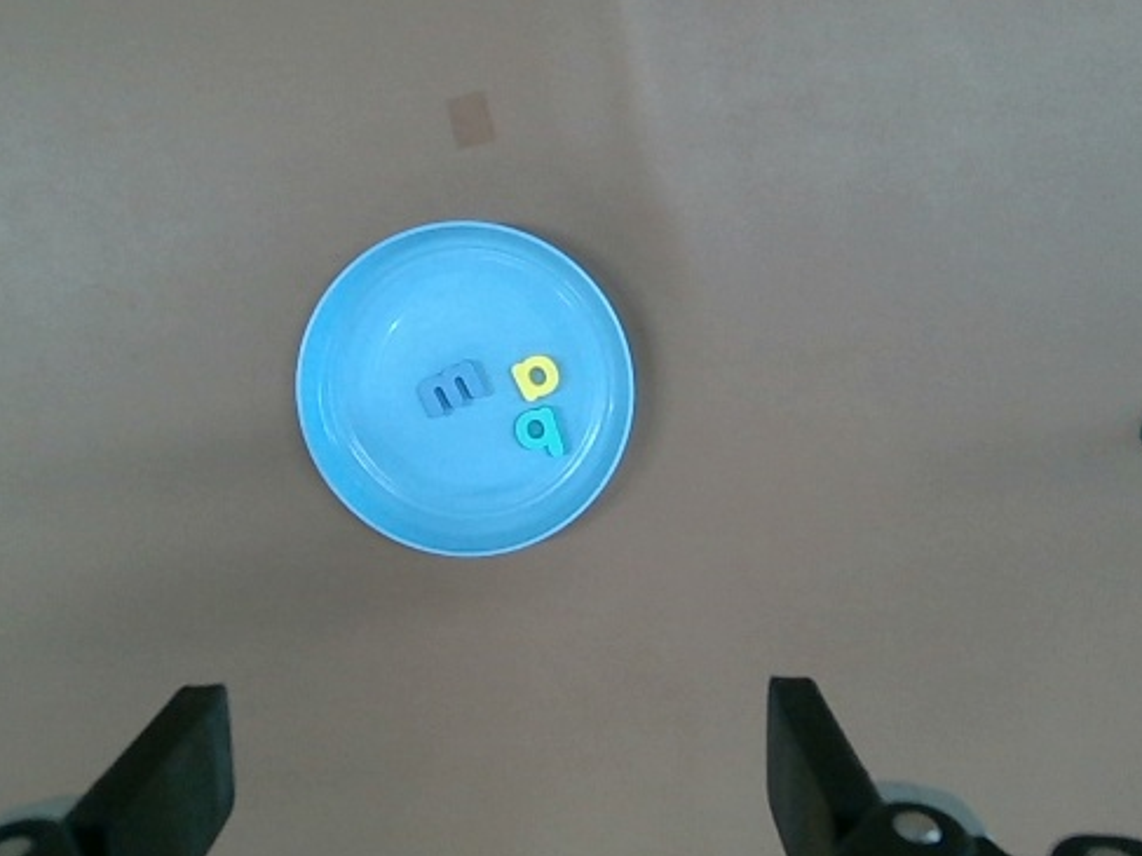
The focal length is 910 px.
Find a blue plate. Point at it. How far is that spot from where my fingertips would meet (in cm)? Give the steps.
Where the fingertips would meet: pixel (503, 698), depth ≈ 16.4 cm
Blue plate: pixel (467, 385), depth ≈ 54.7 cm
Forward = object depth − fingertip depth = 54.7 − 16.4 = 38.3 cm
Right of the fingertips ≈ -4.5 cm
Down from the fingertips ≈ -4.4 cm
Distance = √(forward² + right² + down²) = √(38.3² + (-4.5)² + (-4.4)²) = 38.8 cm
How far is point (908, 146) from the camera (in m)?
0.530
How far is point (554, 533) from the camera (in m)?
0.566
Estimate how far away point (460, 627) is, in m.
0.574
